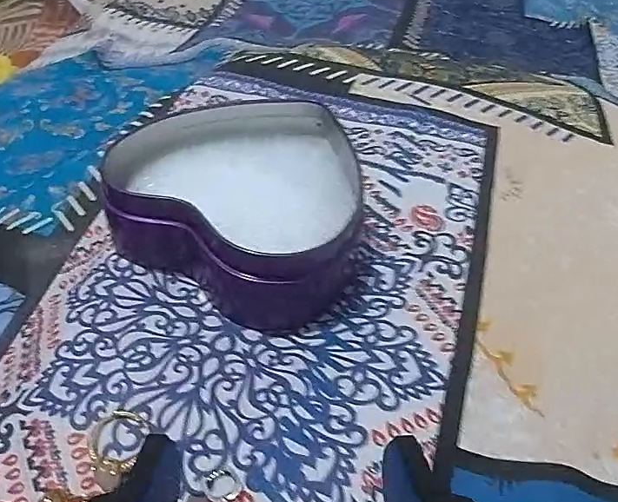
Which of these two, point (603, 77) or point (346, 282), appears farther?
point (603, 77)

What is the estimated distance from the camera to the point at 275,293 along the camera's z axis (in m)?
0.17

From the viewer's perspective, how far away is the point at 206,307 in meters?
0.19

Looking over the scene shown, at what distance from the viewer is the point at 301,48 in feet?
1.11

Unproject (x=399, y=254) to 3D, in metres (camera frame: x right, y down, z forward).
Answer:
(0.035, 0.001, 0.210)

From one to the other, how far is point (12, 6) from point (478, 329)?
1199 mm

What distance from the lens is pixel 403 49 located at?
461 mm

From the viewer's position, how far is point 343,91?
298 mm

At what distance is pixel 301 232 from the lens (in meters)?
0.17

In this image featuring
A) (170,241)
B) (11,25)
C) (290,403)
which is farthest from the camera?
(11,25)

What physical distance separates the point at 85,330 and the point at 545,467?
0.16 m

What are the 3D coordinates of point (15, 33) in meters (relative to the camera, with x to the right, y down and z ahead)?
(-0.585, -0.466, 0.920)

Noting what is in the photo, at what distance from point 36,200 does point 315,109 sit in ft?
0.45

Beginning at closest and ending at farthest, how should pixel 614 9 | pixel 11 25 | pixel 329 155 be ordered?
1. pixel 329 155
2. pixel 614 9
3. pixel 11 25

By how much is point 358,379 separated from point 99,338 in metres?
0.09

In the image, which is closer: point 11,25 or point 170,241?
point 170,241

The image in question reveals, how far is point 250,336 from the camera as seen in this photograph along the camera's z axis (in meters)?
0.18

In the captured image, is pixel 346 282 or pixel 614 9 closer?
pixel 346 282

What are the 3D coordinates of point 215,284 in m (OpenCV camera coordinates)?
(-0.031, 0.011, 0.179)

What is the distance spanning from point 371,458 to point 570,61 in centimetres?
52.2

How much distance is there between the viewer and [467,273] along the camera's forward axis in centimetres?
20.3

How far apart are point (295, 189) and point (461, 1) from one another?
1.673 feet

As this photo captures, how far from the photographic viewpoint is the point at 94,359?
0.17 m
